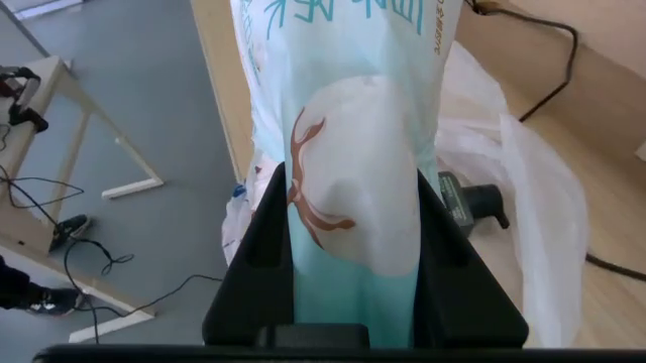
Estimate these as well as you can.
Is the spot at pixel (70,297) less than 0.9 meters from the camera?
Nope.
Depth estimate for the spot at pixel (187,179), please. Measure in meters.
1.541 meters.
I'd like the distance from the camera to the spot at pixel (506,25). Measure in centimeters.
53.4 centimeters.
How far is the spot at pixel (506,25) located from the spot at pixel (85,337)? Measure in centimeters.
158.4 centimeters.
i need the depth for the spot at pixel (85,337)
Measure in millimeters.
1186 millimeters.
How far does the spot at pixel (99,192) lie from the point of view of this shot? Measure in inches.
61.9 inches.
